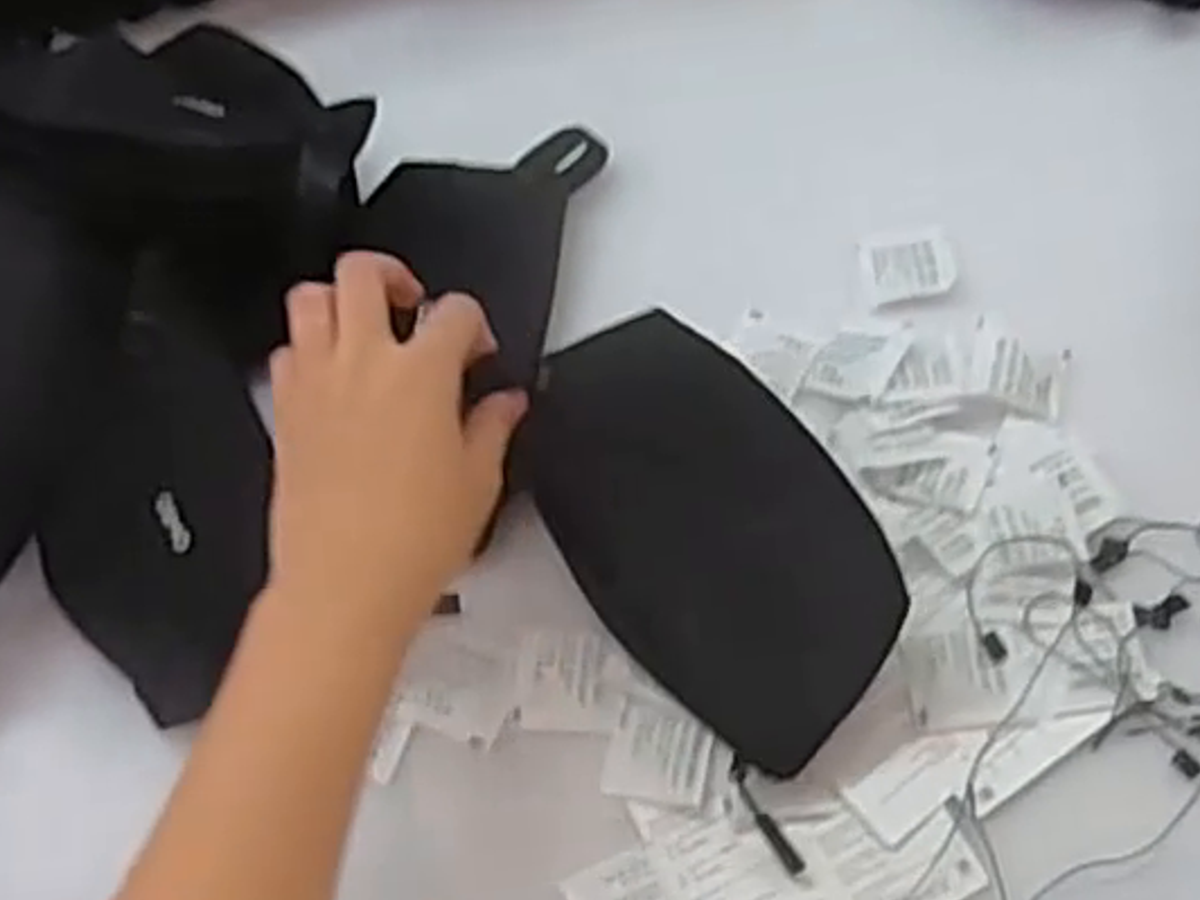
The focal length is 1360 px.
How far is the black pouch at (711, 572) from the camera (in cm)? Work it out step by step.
Opposite edges: (540, 366), (867, 693)
True span: about 17.6 cm
Span in the image = sqrt((867 - 540)^2 + (693 - 366)^2) = 462 px
Distance from the camera = focal length * true span / span in the image = 1360 * 17.6 / 462 = 51.8 cm
